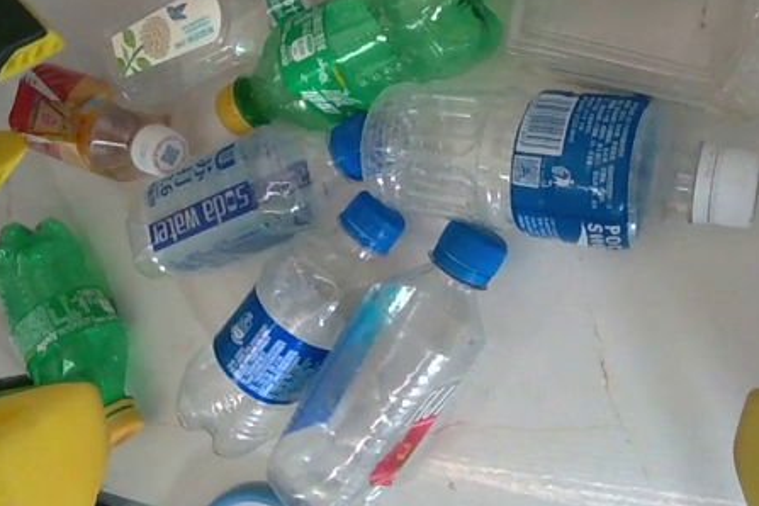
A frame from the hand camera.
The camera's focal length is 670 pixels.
Operator: How far laterally do the gripper fingers have to travel to be aligned with the bottles at <552, 167>? Use millimetres.
Robot: 51 right
Operator: Give the along-axis distance from the fingertip plane to the bottles at <552, 167>. Use millimetres. Digits only.
Robot: 163
